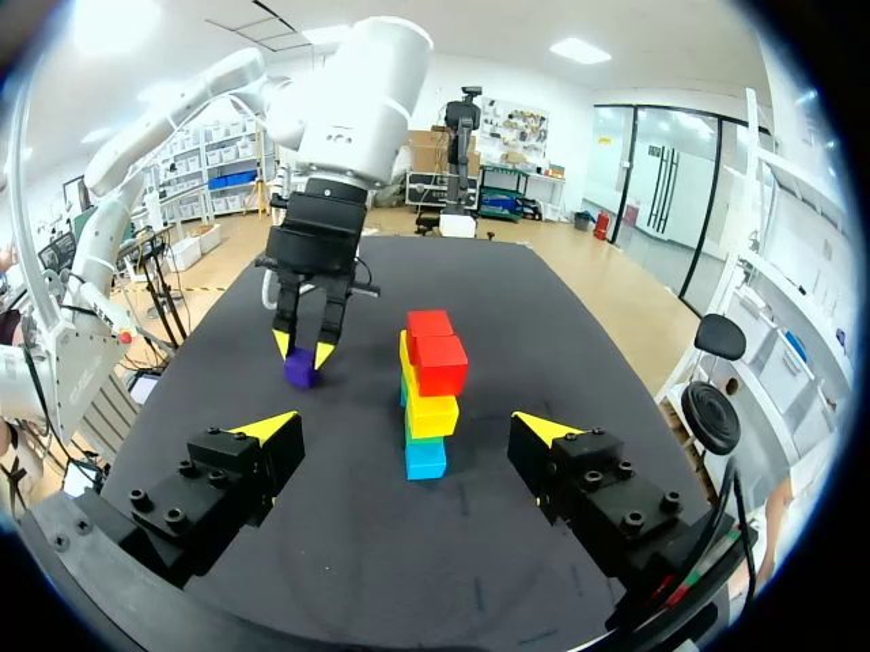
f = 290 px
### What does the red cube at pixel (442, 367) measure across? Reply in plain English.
The red cube at pixel (442, 367): about 1.3 inches.

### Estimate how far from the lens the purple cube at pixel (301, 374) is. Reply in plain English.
Its depth is about 11.2 inches.

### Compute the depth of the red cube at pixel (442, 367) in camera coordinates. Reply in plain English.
It's 7.0 inches away.

